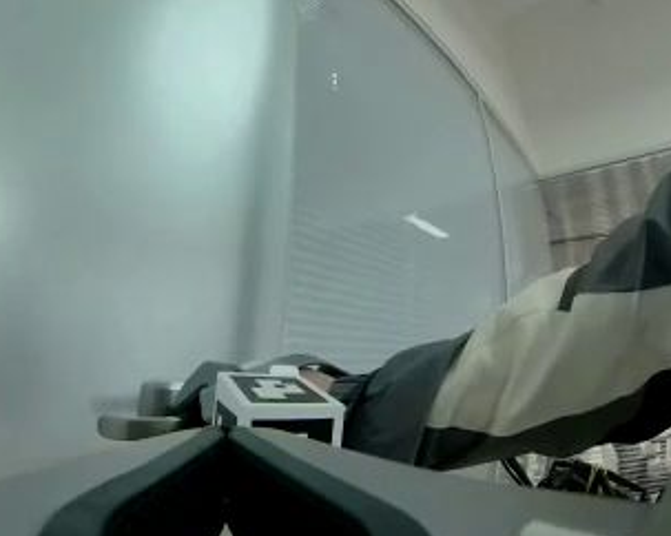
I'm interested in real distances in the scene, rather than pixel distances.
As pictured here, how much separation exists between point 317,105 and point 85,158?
0.47 meters

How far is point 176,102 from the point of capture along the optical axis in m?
0.45

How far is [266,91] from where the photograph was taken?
580mm

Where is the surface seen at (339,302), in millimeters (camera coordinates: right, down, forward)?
(10, 65, 647)

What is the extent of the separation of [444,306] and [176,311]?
76.8 centimetres

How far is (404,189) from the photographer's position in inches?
34.48

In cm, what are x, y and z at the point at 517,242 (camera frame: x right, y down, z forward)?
(91.6, -12.6, 170.5)

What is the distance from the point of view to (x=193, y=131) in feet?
1.53

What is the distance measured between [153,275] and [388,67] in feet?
2.96

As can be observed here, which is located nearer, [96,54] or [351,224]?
[96,54]

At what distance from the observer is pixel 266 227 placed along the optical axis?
0.54 metres

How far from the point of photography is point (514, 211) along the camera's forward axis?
5.743 ft

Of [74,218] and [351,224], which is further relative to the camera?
[351,224]

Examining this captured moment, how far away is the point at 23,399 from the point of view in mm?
253

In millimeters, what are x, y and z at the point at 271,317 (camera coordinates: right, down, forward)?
(-100, 80, 525)

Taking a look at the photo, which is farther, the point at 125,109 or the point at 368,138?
the point at 368,138

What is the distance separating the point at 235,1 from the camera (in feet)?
1.84

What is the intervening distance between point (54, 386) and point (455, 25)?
86.92 inches

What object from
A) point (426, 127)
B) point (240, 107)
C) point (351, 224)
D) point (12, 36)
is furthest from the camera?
point (426, 127)

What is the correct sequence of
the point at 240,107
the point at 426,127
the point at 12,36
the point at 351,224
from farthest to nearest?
the point at 426,127, the point at 351,224, the point at 240,107, the point at 12,36

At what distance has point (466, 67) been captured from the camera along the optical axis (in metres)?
1.56

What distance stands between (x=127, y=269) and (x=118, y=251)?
2.6 cm

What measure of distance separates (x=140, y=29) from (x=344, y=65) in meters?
0.49
